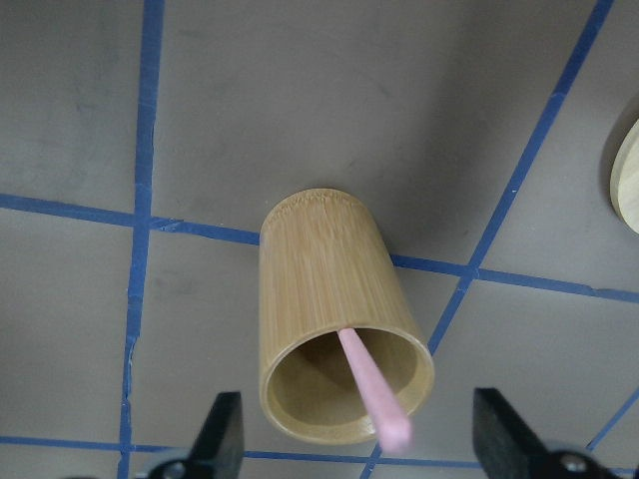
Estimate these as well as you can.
point (191, 333) farther than point (497, 38) by: 95 millimetres.
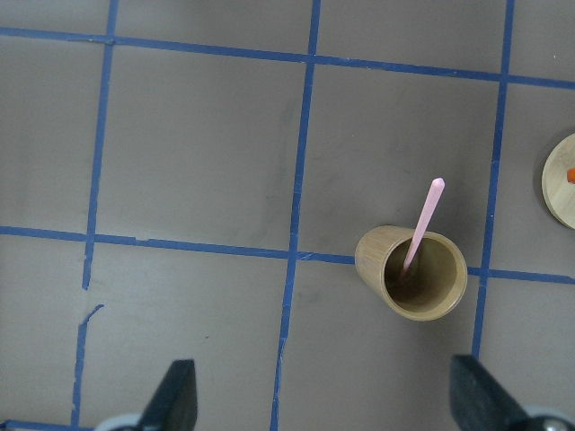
point (255, 81) farther than point (450, 308) by: 117 millimetres.
